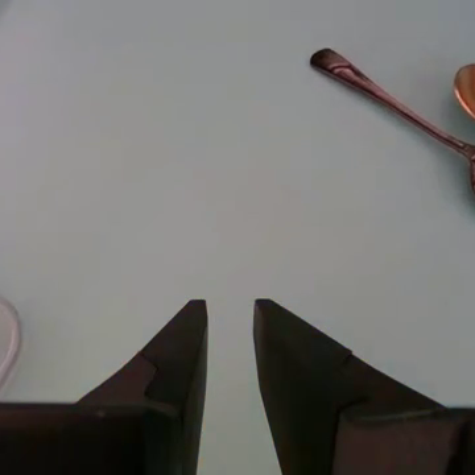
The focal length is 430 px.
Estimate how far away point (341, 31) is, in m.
0.284
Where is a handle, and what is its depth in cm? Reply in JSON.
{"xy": [330, 63], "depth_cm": 27.4}
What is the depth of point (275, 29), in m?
0.294
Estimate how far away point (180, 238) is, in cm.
26.1
